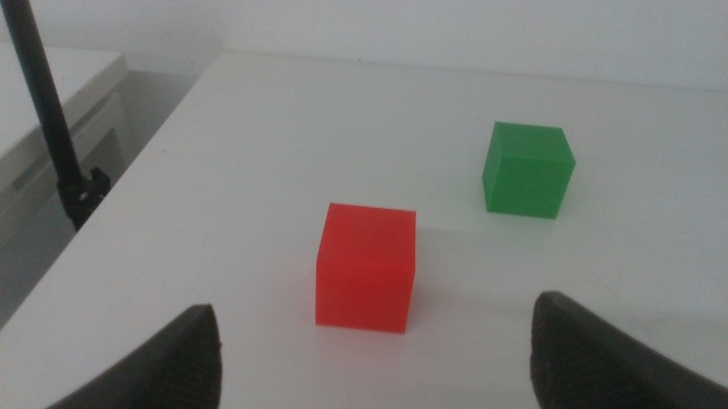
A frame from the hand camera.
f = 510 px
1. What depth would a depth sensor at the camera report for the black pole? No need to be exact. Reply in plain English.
Looking through the camera, the black pole is about 402 millimetres away.
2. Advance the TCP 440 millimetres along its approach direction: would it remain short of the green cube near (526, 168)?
No
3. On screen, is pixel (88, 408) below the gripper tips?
Yes.
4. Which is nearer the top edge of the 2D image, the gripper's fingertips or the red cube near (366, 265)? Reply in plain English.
The red cube near (366, 265) is closer to the top edge than the gripper's fingertips.
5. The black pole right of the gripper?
No
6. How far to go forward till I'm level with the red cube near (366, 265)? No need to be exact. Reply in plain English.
Counting only the direction the gripper points, the red cube near (366, 265) is ahead of the jaw tips by 128 millimetres.
